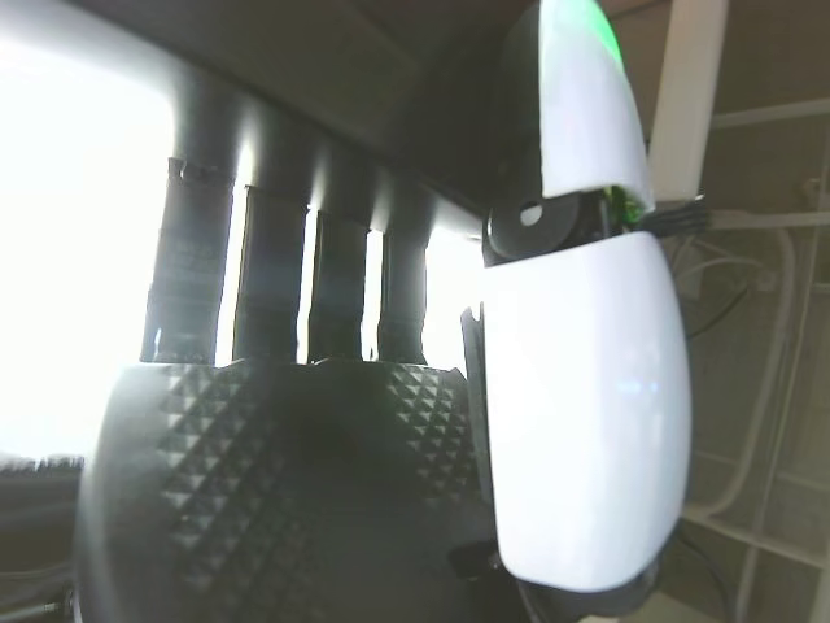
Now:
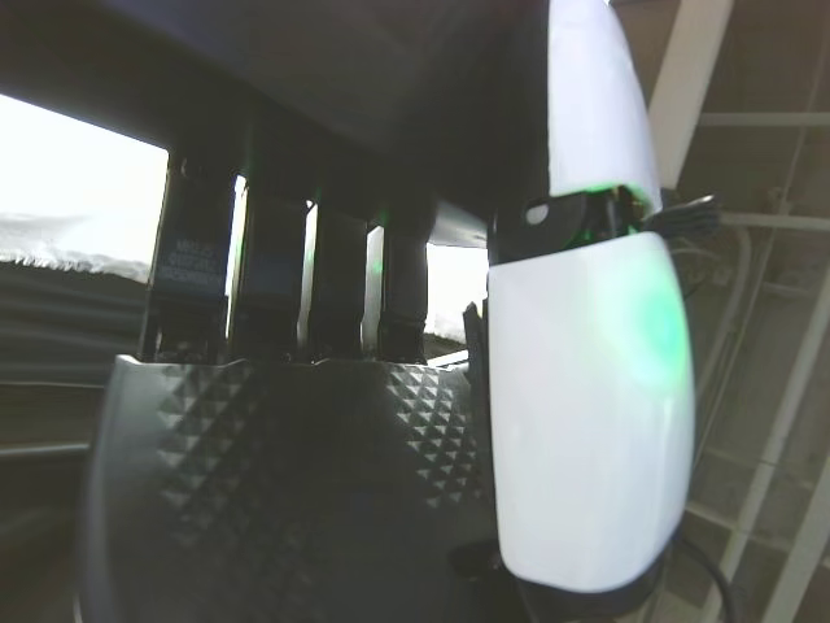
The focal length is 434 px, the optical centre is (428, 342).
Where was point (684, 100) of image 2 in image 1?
[692, 103]
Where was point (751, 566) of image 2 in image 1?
out of view
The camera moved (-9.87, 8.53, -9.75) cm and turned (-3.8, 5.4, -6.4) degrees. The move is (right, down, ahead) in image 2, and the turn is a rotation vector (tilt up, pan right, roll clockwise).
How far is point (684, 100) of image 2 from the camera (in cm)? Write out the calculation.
In image 1: (692, 103)
Lens distortion: small
With the camera's turn undone = (692, 103) rotated by (3.8, -5.4, 6.4) degrees = (673, 107)
Shift in x = 673 - 684 = -11 px
Pixels from centre = 673 - 428 = 245 px
Depth = (focal length · move right - pixels from centre · move ahead) / shift = (434 · (-9.87) - 245 · (-9.75)) / (-11) = (-4283.58 - (-2388.75)) / (-11) = -1894.83 / (-11) = 172.3 cm
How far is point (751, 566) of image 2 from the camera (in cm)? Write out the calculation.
In image 1: out of view, so can't triangulate
Depth by eye ≈ 200.1 cm
